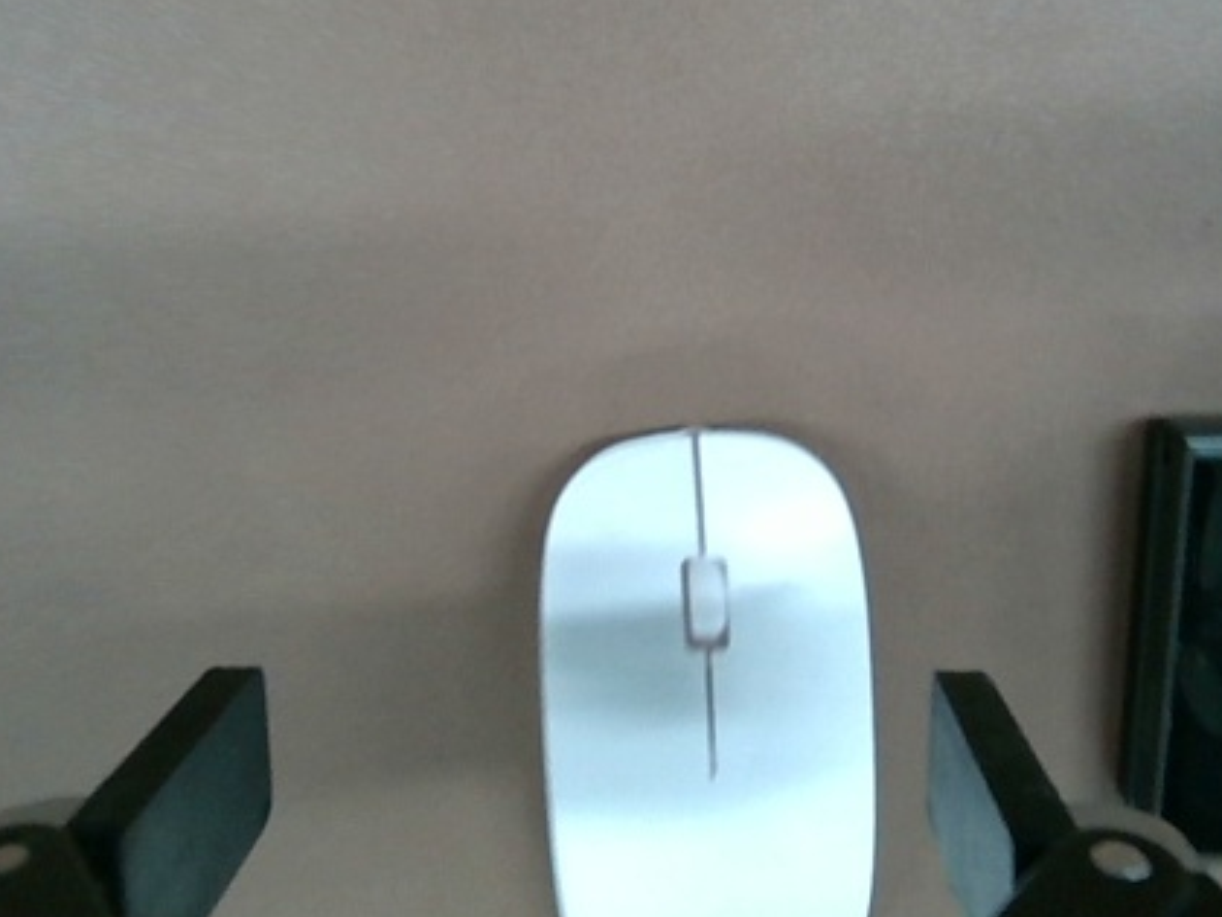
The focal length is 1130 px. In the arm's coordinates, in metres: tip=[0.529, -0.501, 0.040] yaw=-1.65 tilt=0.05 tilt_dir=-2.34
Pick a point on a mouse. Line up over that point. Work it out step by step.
Mouse: pixel (702, 586)
Where the gripper would land: (601, 668)
Error right in the picture ~ 0.017 m
Error up in the picture ~ 0.013 m
Picture right, in the arm's axes = (cos(yaw), sin(yaw)) = (cos(-1.65), sin(-1.65)) = (-0.079, -0.997)
Picture up, in the arm's axes = (-sin(yaw), cos(yaw)) = (0.997, -0.079)
Move = error right * picture right + error up * picture up = 0.017 * (-0.079, -0.997) + 0.013 * (0.997, -0.079) = (0.012, -0.018) m
New position = tip + move = (0.529, -0.501) + (0.012, -0.018) = (0.541, -0.519) m
Distance to move = sqrt(0.012**2 + (-0.018)**2) = 0.022 m
Already lined up (within 0.02 m)? 0.022 >= 0.02, so no
